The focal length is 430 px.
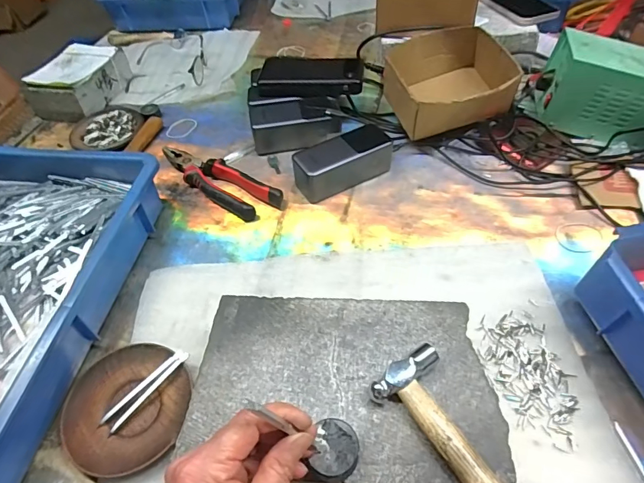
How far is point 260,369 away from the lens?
35.7 cm

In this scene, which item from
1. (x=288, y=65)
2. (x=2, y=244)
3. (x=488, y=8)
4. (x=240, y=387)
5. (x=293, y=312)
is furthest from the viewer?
(x=488, y=8)

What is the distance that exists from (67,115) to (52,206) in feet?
0.847

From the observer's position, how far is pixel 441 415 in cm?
31.2

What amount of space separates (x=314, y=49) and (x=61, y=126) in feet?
1.543

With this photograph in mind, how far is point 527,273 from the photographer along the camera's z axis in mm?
471

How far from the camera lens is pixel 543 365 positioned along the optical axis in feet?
1.324

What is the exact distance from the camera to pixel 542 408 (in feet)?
1.241

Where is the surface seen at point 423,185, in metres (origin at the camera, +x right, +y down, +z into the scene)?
(0.136, -0.076, 0.570)

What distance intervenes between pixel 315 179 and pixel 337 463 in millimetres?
331

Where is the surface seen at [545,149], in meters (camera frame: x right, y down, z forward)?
(0.301, -0.124, 0.573)

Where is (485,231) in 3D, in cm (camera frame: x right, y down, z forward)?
(19.6, -1.2, 51.1)

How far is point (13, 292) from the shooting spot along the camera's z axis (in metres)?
0.472

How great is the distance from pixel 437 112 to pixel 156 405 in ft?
1.542

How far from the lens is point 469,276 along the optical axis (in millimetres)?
469

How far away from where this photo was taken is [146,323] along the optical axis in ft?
1.496

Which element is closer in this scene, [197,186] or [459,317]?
[459,317]

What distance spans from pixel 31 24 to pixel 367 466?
2.611 metres

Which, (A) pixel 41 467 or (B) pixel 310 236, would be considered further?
(B) pixel 310 236

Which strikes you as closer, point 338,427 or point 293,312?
point 338,427

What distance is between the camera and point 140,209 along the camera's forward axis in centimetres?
48.8

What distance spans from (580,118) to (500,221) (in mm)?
213

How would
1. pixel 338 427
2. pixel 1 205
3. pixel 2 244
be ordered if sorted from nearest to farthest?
pixel 338 427 < pixel 2 244 < pixel 1 205
